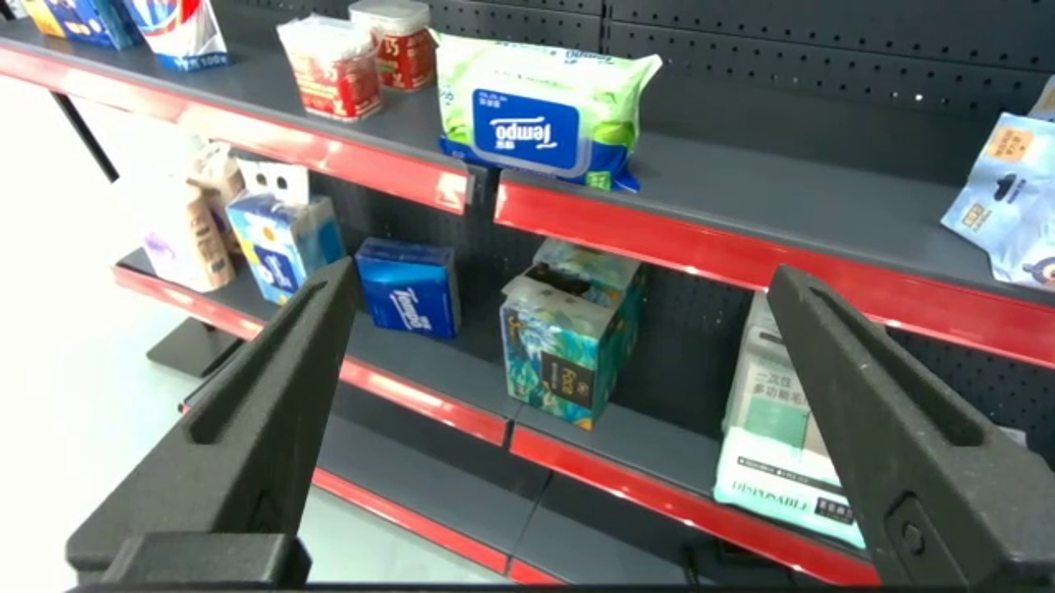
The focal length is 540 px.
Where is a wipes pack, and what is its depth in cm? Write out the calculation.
Pixel: (539, 101)
Edge pixels: (441, 101), (636, 123)
Apparent size = sqrt((636 - 441)^2 + (123 - 101)^2) = 196 px
Physical size ≈ 17.0 cm
Depth = focal length * physical size / apparent size = 540 * 17.0 / 196 = 46.8 cm
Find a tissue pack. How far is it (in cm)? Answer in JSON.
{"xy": [407, 279], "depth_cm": 81.6}
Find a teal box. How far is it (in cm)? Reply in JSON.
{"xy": [287, 231], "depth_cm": 82.3}
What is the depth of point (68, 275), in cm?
192.9
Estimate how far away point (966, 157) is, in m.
0.510
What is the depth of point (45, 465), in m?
1.536
